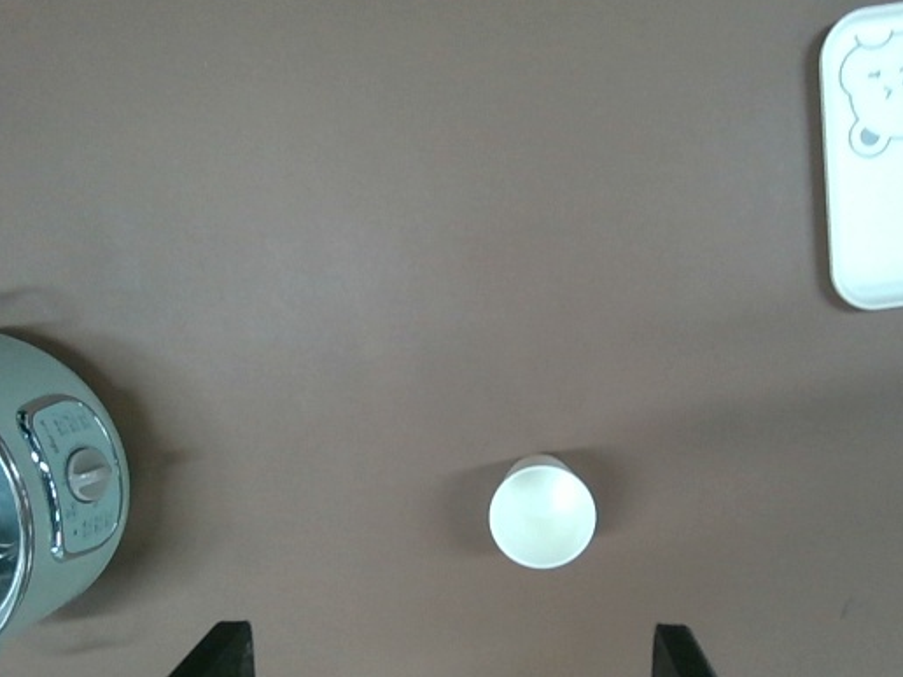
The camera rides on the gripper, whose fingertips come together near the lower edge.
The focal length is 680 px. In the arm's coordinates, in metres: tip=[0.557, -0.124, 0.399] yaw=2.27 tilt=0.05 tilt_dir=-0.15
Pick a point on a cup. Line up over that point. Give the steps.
Cup: pixel (543, 509)
Spot straight below the gripper: (503, 419)
Error right in the image ≈ 0.030 m
Error up in the image ≈ -0.054 m
Image right, in the arm's axes = (cos(yaw), sin(yaw)) = (cos(2.27), sin(2.27)) = (-0.644, 0.765)
Image up, in the arm's axes = (-sin(yaw), cos(yaw)) = (-0.765, -0.644)
Move = error right × image right + error up × image up = 0.030 × (-0.644, 0.765) + (-0.054) × (-0.765, -0.644) = (0.022, 0.058) m
Target = tip + move = (0.557, -0.124) + (0.022, 0.058) = (0.579, -0.066) m
Length of the move = √(0.022² + 0.058²) = 0.062 m
Already lined up (within 0.02 m)? 0.062 ≥ 0.02, so no
